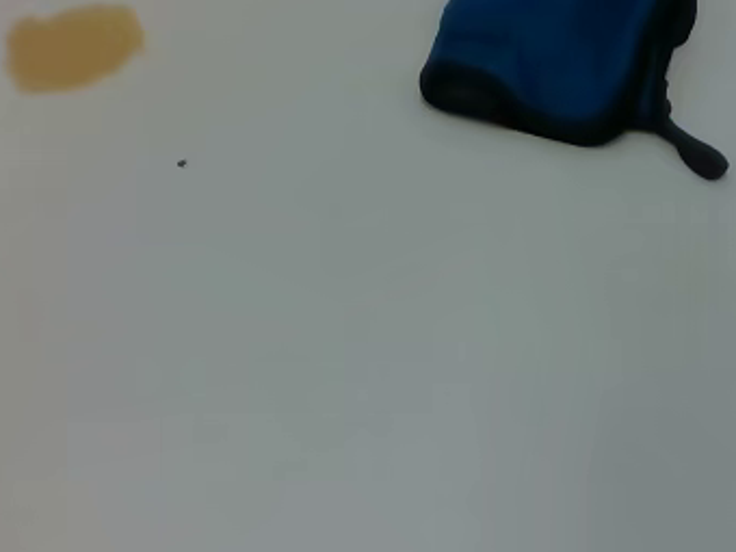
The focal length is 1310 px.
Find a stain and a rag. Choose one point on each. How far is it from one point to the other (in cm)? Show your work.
Stain: pixel (76, 48), depth ≈ 63.8 cm
Rag: pixel (559, 66), depth ≈ 61.7 cm
Difference across the image ≈ 23.1 cm
Depth difference = 63.8 − 61.7 = 2.1 cm
Distance = √(difference across the image² + depth difference²) = √(23.1² + 2.1²) = 23.2 cm
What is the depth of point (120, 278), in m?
0.564
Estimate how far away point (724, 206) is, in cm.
58.4
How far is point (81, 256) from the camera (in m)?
0.570
